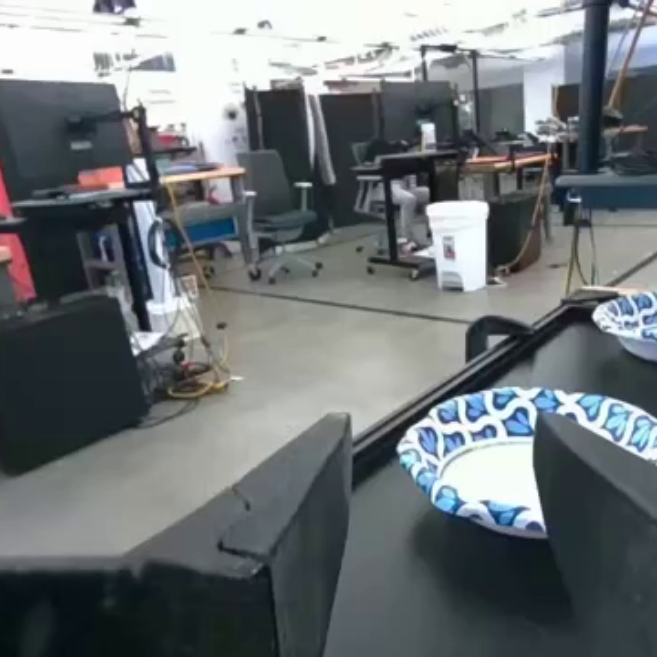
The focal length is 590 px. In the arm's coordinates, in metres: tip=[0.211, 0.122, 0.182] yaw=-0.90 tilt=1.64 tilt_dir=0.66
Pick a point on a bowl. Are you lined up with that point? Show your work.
Bowl: pixel (464, 449)
Where the gripper would land if lowered vertically: below the picture
Gap right in the picture ≈ 0.033 m
Gap up in the picture ≈ 0.316 m
Picture right, in the arm's axes = (cos(yaw), sin(yaw)) = (cos(-0.90), sin(-0.90)) = (0.622, -0.783)
Picture up, in the arm's axes = (-sin(yaw), cos(yaw)) = (0.783, 0.622)
Move = gap right · picture right + gap up · picture up = 0.033 · (0.622, -0.783) + 0.316 · (0.783, 0.622) = (0.268, 0.171) m
Target = tip + move = (0.211, 0.122) + (0.268, 0.171) = (0.479, 0.293) m
Length of the move = √(0.268² + 0.171²) = 0.318 m
Lined up (within 0.02 m)? 0.318 ≥ 0.02, so no
